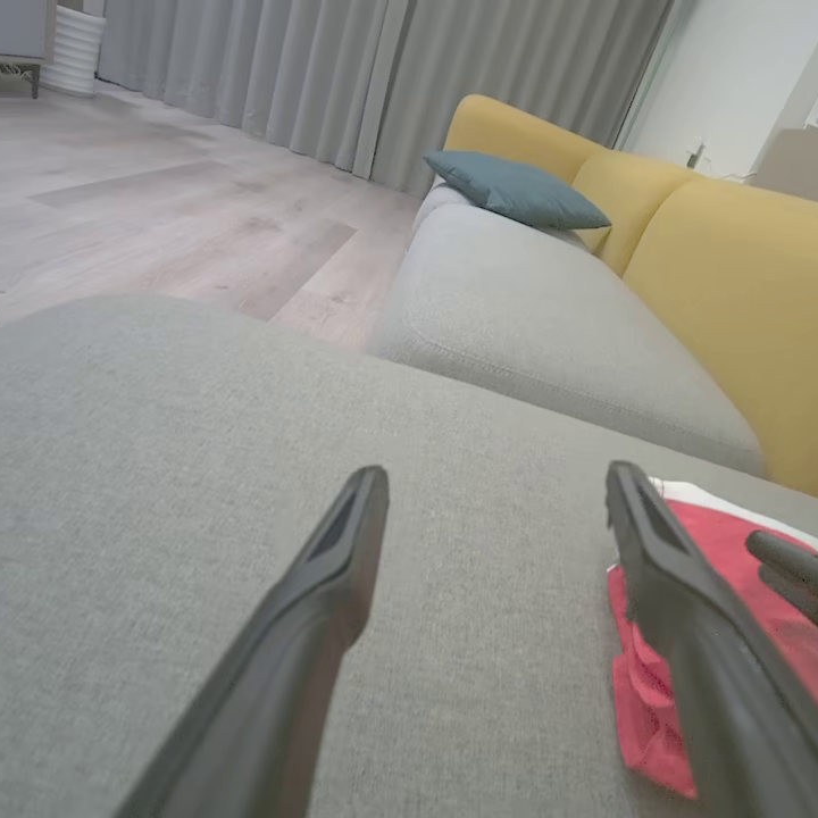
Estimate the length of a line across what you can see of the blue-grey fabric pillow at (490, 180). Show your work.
Real size ≈ 64.1 cm
Opposite edges: (425, 156), (608, 225)
Size in pixels = √((608 - 425)² + (225 - 156)²) = 196 px
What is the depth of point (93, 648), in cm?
18.9
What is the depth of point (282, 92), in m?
3.243
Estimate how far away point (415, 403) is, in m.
0.419
